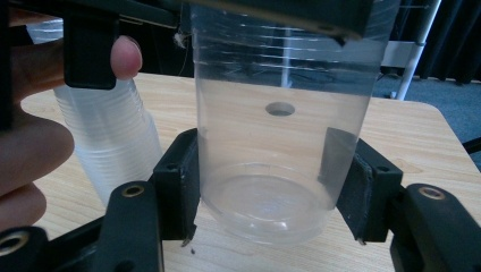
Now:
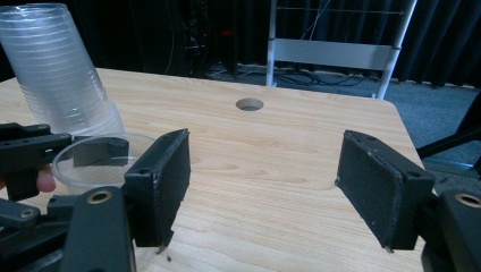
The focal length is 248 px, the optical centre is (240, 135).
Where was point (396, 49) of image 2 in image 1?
[420, 45]
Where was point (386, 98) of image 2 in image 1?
[407, 96]
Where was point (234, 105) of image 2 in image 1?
[263, 110]
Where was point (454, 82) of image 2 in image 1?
[479, 78]
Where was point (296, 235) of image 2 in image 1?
[351, 260]
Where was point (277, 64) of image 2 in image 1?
[292, 62]
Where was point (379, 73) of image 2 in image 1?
[399, 70]
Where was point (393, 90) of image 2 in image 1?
[413, 87]
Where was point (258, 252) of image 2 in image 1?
out of view
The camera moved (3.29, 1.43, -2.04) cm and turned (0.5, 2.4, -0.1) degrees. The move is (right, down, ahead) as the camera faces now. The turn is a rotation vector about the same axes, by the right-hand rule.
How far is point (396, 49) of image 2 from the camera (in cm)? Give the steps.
In image 1: (420, 45)
Lens distortion: small
With the camera's turn undone = (420, 45) rotated by (-0.5, -2.4, 0.1) degrees = (404, 50)
Parallax in x = 404 - 396 = 8 px, too small to triangulate
Depth: about 141.2 cm
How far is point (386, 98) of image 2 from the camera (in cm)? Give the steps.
In image 1: (407, 96)
Lens distortion: small
With the camera's turn undone = (407, 96) rotated by (-0.5, -2.4, 0.1) degrees = (392, 99)
Parallax in x = 392 - 386 = 6 px, too small to triangulate
Depth: about 176.1 cm
